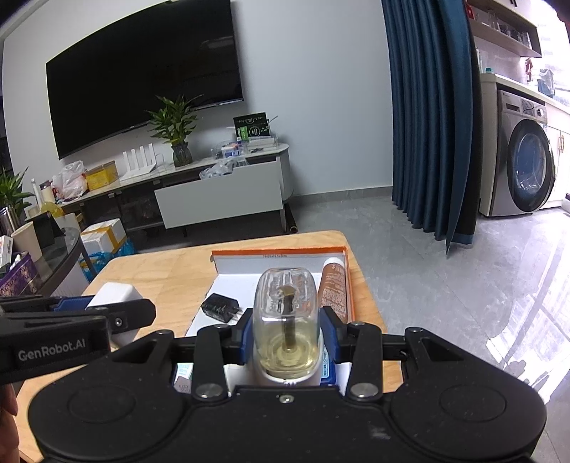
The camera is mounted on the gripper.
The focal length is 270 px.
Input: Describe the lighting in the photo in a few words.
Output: Bright, with reflections on the floor.
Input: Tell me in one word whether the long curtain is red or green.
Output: Blue
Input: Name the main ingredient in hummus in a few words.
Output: Chickpeas
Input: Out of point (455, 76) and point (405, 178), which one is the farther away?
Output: point (405, 178)
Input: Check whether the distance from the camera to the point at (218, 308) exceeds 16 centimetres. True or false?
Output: true
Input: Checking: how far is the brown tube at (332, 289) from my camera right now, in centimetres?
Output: 35.3
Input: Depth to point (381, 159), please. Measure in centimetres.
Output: 161.7
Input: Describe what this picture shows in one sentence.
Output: A black gripper holds a clear container over an open bin on a wooden table, in a room with a wall-mounted TV, a curtain and a washing machine.
